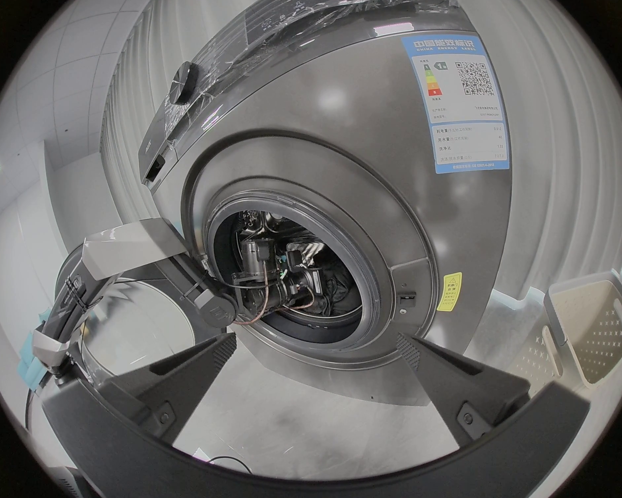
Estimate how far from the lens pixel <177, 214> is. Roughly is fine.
around 28 cm
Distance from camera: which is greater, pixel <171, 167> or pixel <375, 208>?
pixel <171, 167>
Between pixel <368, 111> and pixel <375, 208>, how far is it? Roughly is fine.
around 8 cm
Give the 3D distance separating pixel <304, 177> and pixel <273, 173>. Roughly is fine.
around 4 cm
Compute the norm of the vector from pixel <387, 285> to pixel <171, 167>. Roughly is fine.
around 37 cm
